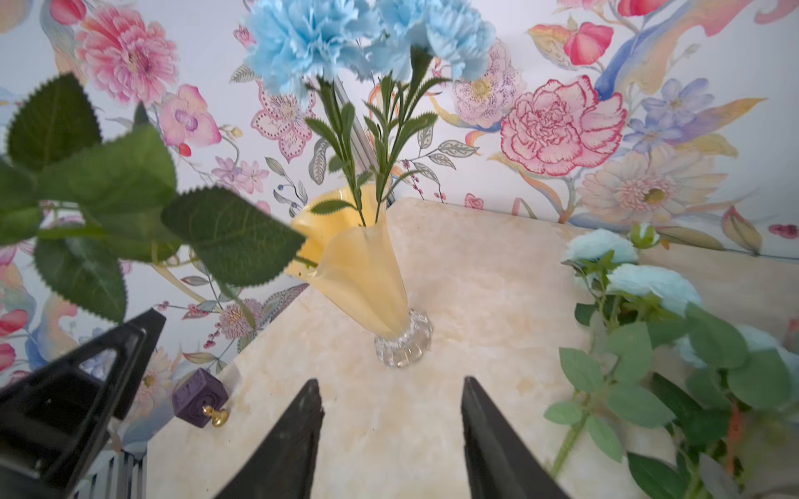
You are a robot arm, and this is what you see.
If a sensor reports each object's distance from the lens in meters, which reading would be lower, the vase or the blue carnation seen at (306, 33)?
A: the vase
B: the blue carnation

B

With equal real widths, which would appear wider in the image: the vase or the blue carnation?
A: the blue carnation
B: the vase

A

